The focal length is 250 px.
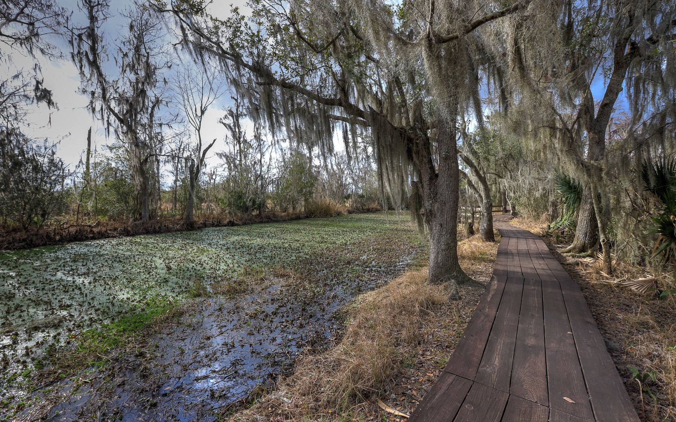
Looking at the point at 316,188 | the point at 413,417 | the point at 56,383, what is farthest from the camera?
the point at 316,188

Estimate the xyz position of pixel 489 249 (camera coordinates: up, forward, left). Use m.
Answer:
(-0.98, 6.38, -3.81)

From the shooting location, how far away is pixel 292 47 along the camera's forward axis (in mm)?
4223

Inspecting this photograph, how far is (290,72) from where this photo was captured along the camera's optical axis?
4.22 metres

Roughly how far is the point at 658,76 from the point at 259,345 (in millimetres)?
6792

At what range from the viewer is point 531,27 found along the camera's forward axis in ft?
8.87

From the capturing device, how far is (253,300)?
12.8ft

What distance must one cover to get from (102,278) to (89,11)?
1001cm

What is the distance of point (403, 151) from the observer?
4125 millimetres

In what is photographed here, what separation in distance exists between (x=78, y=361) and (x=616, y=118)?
12.4 metres

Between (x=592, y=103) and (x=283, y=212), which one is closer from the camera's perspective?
(x=592, y=103)

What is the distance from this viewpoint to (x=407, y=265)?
225 inches

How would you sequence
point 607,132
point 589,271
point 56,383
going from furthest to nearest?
1. point 607,132
2. point 589,271
3. point 56,383

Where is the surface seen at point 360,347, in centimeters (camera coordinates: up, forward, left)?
(-122, 227, -20)

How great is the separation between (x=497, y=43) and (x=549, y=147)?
401 centimetres

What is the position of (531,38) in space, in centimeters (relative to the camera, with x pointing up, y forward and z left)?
(202, 297, -226)

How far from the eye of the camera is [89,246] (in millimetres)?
7730

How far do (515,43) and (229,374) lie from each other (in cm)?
474

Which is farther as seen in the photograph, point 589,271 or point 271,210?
point 271,210

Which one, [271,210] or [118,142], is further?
[271,210]

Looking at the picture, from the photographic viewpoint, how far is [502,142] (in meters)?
9.62

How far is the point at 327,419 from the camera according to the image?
5.21ft

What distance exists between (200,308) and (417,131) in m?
4.16
